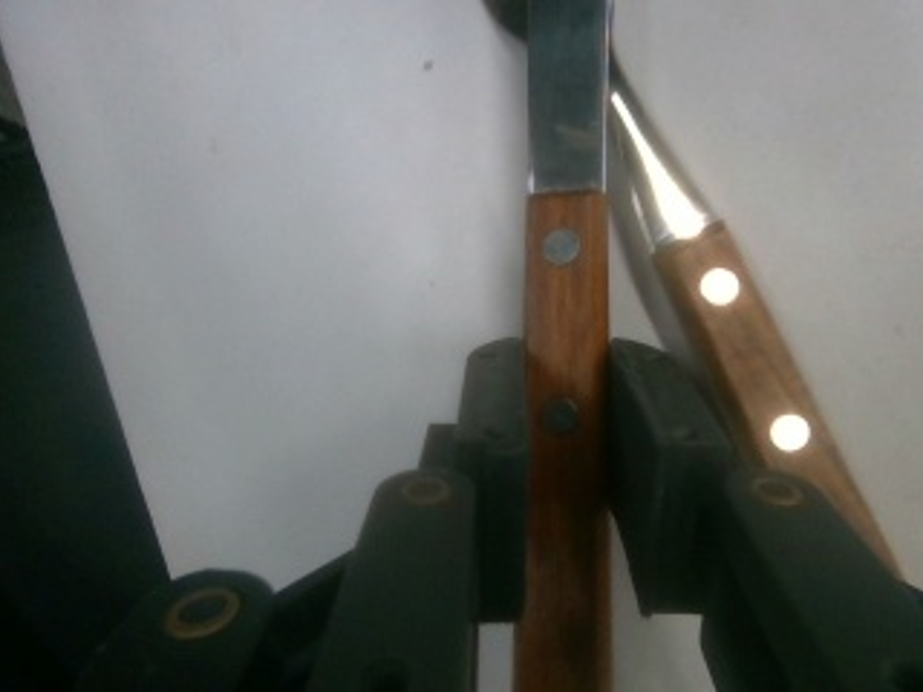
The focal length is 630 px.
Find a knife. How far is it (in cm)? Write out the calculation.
Pixel: (563, 289)
Edge pixels: (526, 346), (607, 346)
Apparent span = 607 − 526 = 81 px
Physical span ≈ 1.1 cm
Depth = focal length × physical span / apparent span = 630 × 1.1 / 81 = 8.6 cm
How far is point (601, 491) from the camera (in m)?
0.08
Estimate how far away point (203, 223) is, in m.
0.12
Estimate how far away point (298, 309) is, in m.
0.12
